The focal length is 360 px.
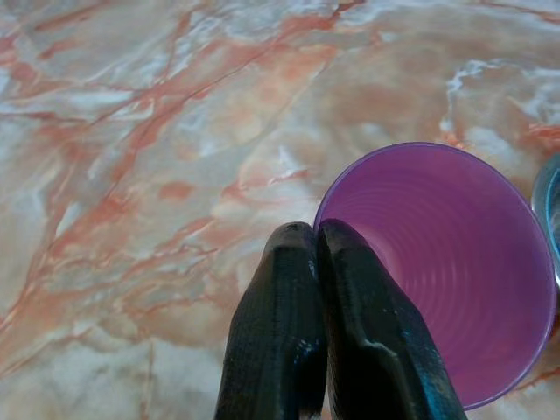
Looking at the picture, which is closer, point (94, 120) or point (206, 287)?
point (206, 287)

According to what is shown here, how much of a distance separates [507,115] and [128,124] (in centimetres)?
33.0

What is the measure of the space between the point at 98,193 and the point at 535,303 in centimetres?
28.1

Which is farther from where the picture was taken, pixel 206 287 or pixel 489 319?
pixel 206 287

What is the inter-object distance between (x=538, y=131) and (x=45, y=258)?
1.263 feet

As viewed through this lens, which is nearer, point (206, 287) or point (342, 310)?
point (342, 310)

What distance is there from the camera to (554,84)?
1.022 feet

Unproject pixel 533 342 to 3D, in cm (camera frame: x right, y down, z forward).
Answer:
(7.1, 3.8, 9.8)

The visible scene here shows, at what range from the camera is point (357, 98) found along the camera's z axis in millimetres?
318

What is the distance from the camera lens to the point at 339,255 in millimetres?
75

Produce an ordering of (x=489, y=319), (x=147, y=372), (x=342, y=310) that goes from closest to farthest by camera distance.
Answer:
(x=342, y=310) < (x=489, y=319) < (x=147, y=372)

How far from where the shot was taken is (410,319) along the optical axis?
6.2 cm

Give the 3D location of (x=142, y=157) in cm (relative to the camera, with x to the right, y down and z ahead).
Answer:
(-11.6, -4.2, 29.4)

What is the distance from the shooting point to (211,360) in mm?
197

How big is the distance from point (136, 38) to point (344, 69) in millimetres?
250

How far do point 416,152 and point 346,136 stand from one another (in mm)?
177

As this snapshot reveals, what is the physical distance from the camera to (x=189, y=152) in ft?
0.962

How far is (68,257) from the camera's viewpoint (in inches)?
9.59

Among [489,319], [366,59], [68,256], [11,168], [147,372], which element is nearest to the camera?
[489,319]

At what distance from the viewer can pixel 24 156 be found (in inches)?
12.14

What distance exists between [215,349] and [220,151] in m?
0.156

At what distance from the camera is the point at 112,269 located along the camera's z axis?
0.770 ft

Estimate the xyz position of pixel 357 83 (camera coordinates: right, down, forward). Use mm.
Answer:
(71, -117, 330)
